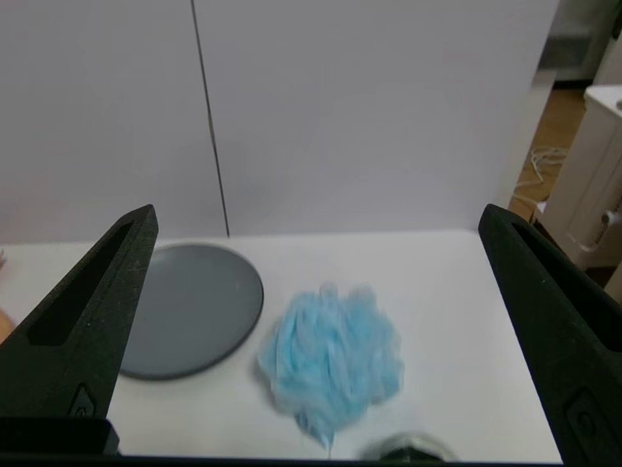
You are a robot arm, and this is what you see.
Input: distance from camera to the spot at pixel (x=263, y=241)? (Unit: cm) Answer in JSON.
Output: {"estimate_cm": 68.1}
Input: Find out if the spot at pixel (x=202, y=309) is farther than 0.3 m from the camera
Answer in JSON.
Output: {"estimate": true}
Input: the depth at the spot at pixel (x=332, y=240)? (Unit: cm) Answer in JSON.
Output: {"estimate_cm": 68.3}
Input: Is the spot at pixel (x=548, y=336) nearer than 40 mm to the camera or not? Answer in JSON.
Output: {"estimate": false}
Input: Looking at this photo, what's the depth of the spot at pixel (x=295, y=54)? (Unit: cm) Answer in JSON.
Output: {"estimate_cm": 50.4}
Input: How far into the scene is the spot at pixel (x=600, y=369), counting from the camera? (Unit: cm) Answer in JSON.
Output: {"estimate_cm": 7.8}
